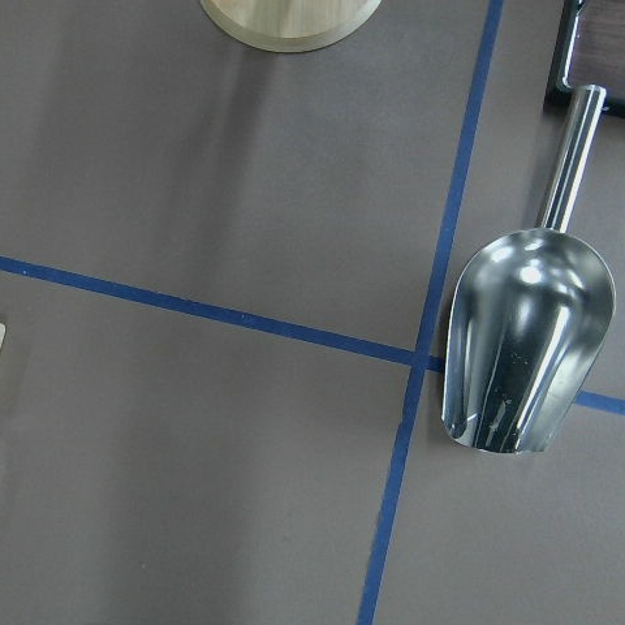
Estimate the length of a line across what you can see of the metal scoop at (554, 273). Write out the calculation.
True size ≈ 8.3 cm
Edges: (484, 248), (614, 296)
Size in pixels = √((614 - 484)² + (296 - 248)²) = 139 px
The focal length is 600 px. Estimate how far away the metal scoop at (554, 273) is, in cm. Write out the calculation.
Depth = focal length · true size / size in pixels = 600 · 8.3 / 139 = 35.8 cm
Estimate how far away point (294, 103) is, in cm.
44.5
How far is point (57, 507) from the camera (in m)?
0.415
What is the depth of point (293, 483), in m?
0.410
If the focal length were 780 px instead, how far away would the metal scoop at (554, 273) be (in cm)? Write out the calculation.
Depth = focal length · true size / size in pixels = 780 · 8.3 / 139 = 46.6 cm
